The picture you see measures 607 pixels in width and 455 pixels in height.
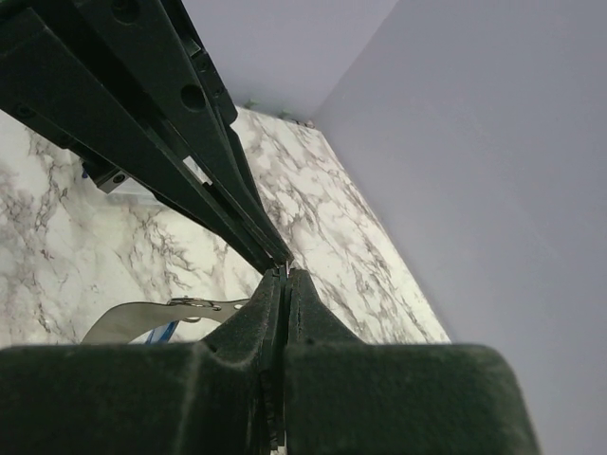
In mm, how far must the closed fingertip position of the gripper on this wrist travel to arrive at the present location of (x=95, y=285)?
311

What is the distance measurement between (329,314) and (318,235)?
56.9 cm

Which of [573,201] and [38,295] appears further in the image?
[573,201]

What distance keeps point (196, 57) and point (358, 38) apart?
0.805 metres

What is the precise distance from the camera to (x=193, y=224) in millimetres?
506

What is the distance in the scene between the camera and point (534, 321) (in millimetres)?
622

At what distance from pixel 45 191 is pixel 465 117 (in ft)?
2.252

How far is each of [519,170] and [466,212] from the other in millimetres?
117

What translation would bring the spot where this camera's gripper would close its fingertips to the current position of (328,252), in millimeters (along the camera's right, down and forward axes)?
(44, 20, 500)

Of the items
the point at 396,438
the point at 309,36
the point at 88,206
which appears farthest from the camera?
the point at 309,36

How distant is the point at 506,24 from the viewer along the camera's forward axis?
65.0 centimetres

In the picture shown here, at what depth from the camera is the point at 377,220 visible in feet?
2.741

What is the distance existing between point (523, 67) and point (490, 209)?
0.250m

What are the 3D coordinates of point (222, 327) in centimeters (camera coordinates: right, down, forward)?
(-2.0, 2.3, 8.7)

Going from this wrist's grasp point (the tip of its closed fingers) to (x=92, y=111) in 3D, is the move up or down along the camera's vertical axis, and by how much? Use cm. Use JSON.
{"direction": "up", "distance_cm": 5.6}

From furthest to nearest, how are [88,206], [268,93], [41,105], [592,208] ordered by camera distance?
[268,93] > [592,208] > [88,206] > [41,105]

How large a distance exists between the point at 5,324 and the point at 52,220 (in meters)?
0.122

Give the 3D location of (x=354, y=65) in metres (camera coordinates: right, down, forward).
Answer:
(0.116, -0.399, 0.898)

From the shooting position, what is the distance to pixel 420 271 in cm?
77.2

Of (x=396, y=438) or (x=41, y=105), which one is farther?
(x=41, y=105)

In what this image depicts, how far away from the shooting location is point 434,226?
0.751 metres

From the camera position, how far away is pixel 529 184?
628mm

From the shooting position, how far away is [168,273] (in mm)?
435

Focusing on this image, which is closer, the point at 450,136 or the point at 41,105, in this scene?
the point at 41,105

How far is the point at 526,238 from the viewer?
0.631 meters

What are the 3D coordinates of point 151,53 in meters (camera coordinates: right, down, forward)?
(-0.048, -0.055, 0.114)

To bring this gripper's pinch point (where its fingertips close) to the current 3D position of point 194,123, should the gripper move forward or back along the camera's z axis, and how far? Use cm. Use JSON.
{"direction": "back", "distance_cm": 1.8}
